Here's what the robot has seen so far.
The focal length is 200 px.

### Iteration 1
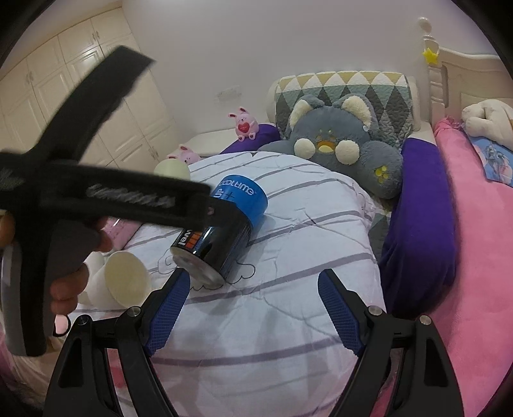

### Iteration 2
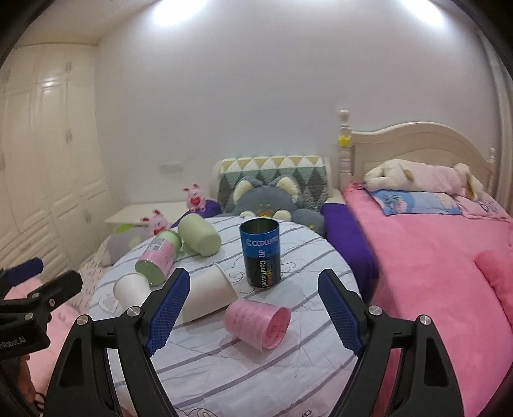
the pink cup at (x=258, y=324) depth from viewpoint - 21cm
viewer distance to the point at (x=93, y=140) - 146cm
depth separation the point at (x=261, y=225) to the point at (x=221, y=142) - 98cm
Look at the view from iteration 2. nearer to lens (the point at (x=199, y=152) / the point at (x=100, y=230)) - The point at (x=199, y=152)
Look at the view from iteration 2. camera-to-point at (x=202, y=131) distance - 131cm
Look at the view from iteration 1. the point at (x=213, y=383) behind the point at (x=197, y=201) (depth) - 5cm
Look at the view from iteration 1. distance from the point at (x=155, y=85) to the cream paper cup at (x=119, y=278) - 222cm
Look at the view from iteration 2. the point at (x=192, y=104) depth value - 122cm
